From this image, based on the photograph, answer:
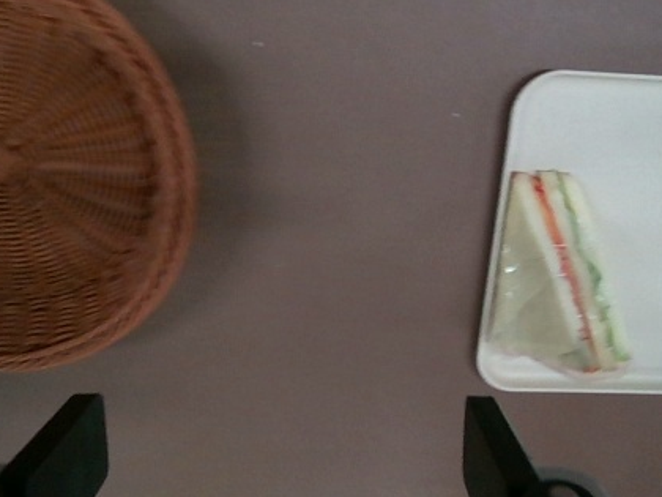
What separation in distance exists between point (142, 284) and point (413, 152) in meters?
0.216

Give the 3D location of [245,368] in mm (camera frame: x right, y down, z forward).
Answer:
(-72, 99, 518)

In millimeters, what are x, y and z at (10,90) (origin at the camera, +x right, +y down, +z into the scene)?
(-219, -108, 410)

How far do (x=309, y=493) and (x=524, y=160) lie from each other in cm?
35.1

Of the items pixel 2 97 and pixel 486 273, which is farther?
pixel 486 273

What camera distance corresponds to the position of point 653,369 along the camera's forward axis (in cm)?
52.5

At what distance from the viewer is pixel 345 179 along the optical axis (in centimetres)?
45.7

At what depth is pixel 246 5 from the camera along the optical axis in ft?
1.336

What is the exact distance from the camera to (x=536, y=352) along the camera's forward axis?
1.467 feet

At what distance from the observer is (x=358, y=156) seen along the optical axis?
1.478ft

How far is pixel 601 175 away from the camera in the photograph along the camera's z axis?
45.7 centimetres

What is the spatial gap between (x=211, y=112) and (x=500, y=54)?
0.210 metres

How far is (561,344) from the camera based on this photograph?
0.417 metres

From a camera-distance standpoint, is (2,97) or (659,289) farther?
(659,289)

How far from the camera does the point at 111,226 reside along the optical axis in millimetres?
452

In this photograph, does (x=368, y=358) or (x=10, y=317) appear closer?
(x=10, y=317)

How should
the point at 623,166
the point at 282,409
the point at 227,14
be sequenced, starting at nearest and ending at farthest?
the point at 227,14 → the point at 623,166 → the point at 282,409

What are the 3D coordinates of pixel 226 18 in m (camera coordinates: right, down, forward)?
(-0.072, -0.158, 0.410)

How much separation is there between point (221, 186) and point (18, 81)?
155mm

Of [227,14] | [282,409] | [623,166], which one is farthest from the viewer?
[282,409]

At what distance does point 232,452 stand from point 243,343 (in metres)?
0.111

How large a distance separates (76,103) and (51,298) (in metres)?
0.155

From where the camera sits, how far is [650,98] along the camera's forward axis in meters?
0.436
